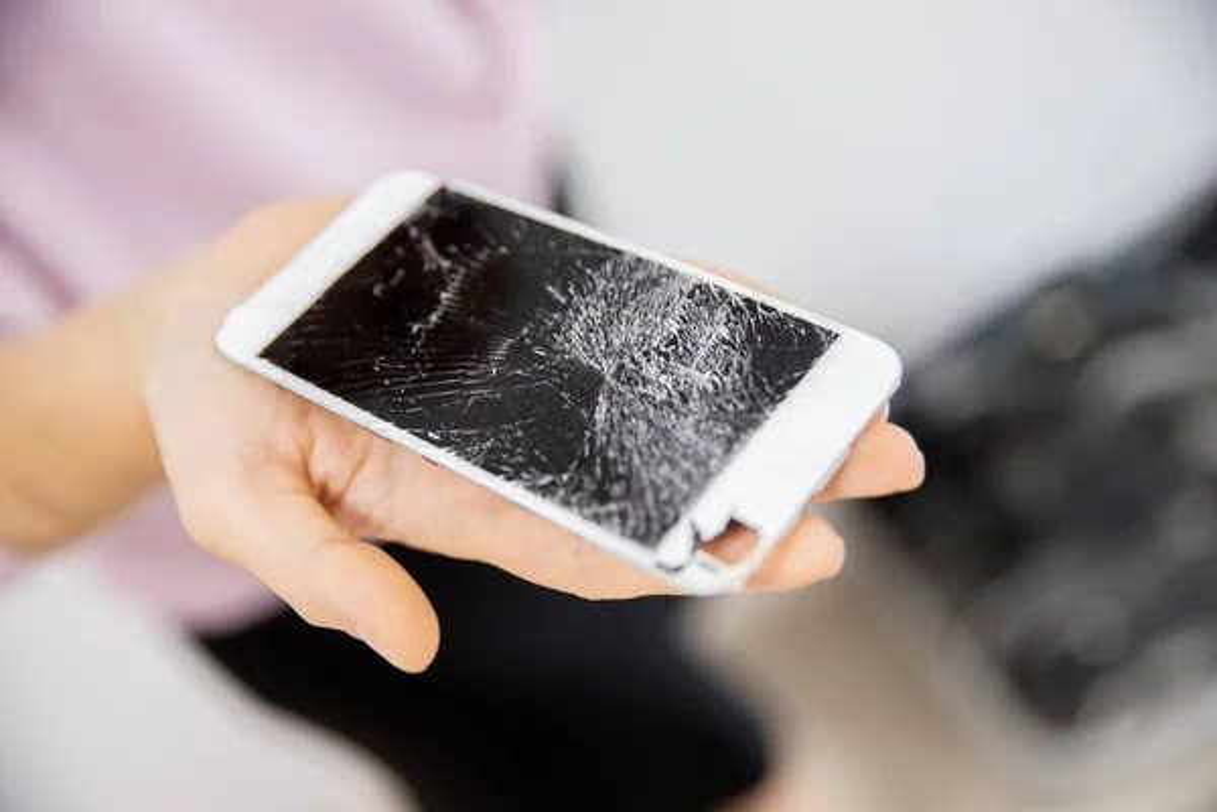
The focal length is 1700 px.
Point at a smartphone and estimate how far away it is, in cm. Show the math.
Location: (570, 368)
Opposite edges: (266, 283), (844, 453)
Span in pixels = √((844 - 266)² + (453 - 283)²) = 602 px
True span ≈ 13.4 cm
Depth = focal length × true span / span in pixels = 1700 × 13.4 / 602 = 37.8 cm
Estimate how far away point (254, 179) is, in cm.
46.1
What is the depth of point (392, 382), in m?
0.383
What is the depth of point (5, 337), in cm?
43.2
